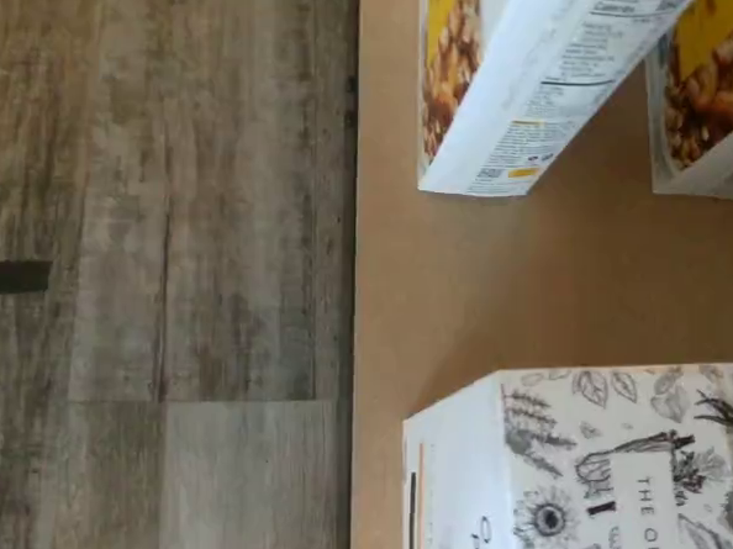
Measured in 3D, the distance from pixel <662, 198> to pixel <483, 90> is 16.8 cm.
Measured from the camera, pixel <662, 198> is 40.0 cm away.
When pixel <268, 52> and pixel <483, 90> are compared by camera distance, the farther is pixel <268, 52>.
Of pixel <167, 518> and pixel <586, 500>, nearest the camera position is pixel <586, 500>.
